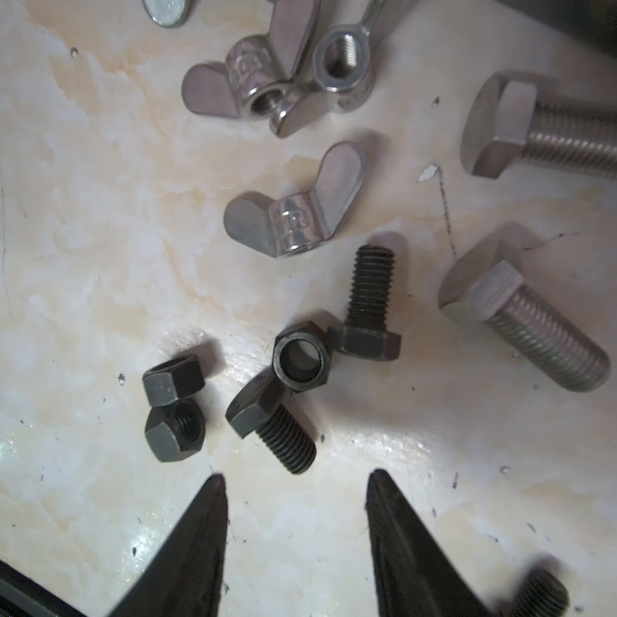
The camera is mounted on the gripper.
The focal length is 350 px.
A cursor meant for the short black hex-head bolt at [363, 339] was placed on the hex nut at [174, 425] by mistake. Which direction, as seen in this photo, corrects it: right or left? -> right
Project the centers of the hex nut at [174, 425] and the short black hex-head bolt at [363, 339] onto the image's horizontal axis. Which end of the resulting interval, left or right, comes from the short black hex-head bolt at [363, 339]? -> right
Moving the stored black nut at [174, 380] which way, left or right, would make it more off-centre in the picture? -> left
